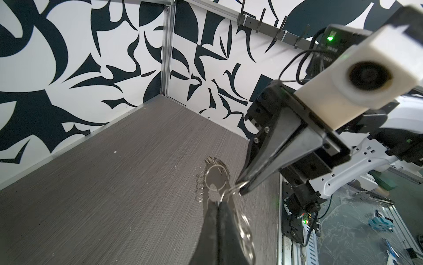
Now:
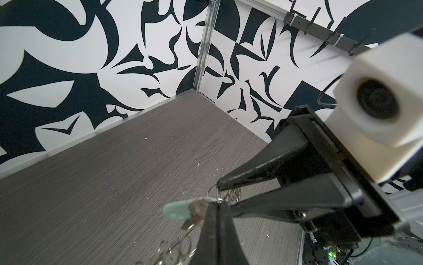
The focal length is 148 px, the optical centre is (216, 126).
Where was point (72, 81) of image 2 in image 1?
[14, 102]
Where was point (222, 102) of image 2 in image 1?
[193, 103]
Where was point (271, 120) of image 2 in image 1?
[241, 114]
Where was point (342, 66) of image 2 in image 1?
[290, 58]
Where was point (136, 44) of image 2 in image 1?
[89, 54]
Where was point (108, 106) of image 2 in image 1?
[64, 124]
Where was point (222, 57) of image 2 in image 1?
[186, 59]
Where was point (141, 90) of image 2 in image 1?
[103, 102]
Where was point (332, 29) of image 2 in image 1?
[278, 27]
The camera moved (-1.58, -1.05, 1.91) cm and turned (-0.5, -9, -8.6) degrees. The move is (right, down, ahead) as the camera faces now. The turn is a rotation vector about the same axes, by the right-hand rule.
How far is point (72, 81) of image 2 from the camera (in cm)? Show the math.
In image 1: (14, 102)
Lens distortion: small
Without the rotation = (14, 102) rotated by (0.5, 9, 8.6) degrees = (73, 81)
Parallax in x = 73 - 72 = 1 px, too small to triangulate
Depth by eye ≈ 40.0 cm
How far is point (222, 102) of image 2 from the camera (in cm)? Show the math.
In image 1: (193, 103)
Lens distortion: small
Without the rotation = (193, 103) rotated by (0.5, 9, 8.6) degrees = (220, 100)
Parallax in x = 220 - 222 = -2 px, too small to triangulate
Depth by eye ≈ 86.2 cm
